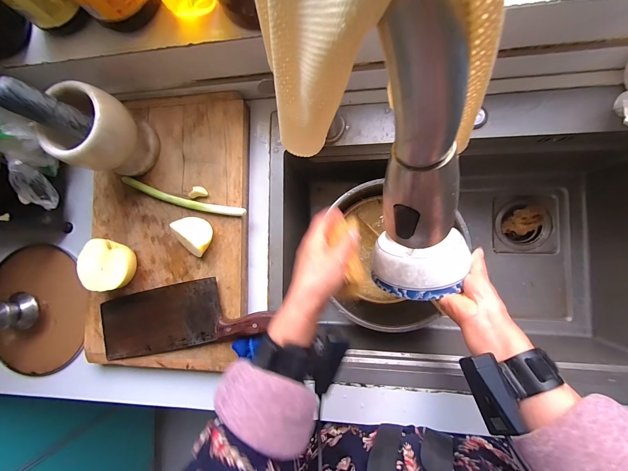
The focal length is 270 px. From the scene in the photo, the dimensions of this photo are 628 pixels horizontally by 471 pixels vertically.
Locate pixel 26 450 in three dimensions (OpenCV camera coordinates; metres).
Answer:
(-0.766, 0.574, 0.711)

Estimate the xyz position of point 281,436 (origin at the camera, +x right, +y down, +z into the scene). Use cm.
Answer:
(-2.9, 18.2, 24.1)

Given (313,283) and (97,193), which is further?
(97,193)

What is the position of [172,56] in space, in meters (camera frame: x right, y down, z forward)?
(-0.228, -0.288, 0.430)

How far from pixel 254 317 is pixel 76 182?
1.541 ft

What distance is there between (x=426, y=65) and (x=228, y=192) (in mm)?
398

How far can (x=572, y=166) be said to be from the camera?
572 millimetres

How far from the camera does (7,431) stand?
663 mm

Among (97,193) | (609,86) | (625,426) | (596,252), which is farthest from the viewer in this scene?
(596,252)

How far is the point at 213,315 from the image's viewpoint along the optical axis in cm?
41.7

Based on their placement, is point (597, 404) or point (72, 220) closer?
point (597, 404)

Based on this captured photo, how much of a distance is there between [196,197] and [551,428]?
520 millimetres

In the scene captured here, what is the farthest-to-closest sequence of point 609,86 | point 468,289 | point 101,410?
point 101,410, point 609,86, point 468,289

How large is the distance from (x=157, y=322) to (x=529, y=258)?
2.491ft

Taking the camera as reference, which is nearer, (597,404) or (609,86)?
(597,404)

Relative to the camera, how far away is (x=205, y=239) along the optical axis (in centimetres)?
41.8

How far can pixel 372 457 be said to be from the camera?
0.300 m

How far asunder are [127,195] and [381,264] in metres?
0.455

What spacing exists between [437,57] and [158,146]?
19.75 inches

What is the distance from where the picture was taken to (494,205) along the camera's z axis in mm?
613

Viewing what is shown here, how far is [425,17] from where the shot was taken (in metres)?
0.082

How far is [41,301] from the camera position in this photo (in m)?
0.504

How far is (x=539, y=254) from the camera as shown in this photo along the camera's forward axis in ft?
1.956
